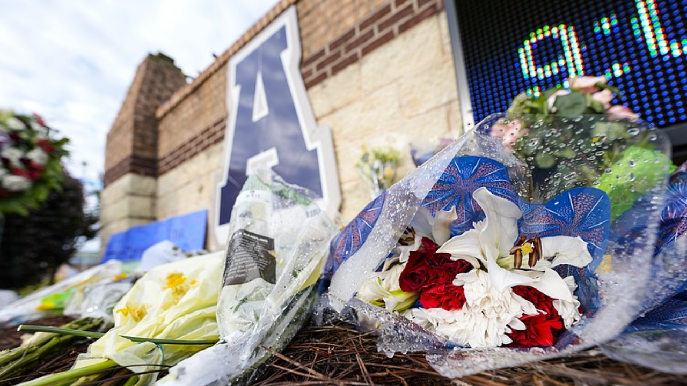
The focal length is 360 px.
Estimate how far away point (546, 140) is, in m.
0.374
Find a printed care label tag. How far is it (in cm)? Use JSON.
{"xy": [249, 258], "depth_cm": 43.5}
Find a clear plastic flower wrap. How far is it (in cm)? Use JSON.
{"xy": [508, 244], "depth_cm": 35.9}
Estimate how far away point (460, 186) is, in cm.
36.6
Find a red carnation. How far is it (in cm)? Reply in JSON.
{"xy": [427, 266], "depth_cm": 38.8}
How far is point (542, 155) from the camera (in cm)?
37.6
